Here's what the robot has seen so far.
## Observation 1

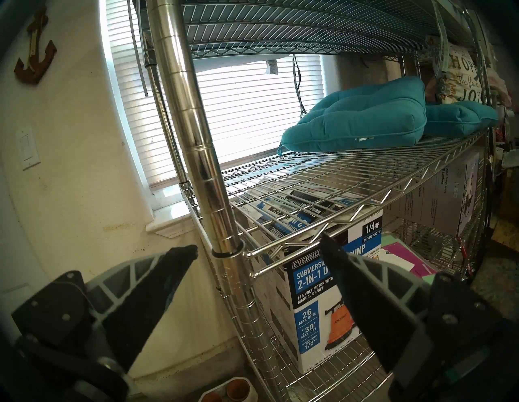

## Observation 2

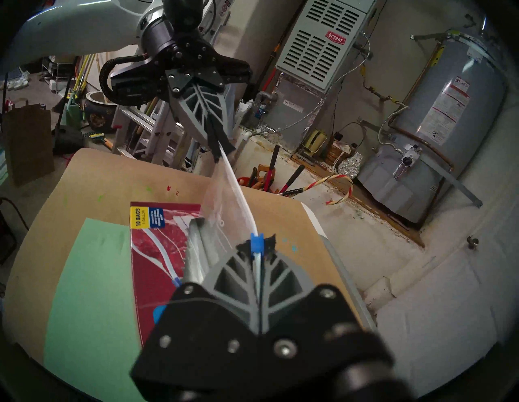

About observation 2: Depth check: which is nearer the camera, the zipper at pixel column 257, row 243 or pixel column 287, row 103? The zipper at pixel column 257, row 243
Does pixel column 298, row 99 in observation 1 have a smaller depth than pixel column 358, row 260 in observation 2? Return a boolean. True
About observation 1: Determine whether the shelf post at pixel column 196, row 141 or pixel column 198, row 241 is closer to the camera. The shelf post at pixel column 196, row 141
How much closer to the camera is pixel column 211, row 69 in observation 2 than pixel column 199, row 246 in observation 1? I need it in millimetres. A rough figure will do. 490 millimetres
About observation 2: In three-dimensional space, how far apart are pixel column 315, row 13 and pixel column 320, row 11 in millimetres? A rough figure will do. 31 millimetres
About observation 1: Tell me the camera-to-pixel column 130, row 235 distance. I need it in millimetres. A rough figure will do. 575 millimetres
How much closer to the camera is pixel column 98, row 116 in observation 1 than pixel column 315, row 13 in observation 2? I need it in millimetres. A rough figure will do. 456 millimetres
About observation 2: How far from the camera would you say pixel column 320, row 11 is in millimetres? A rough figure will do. 919 millimetres
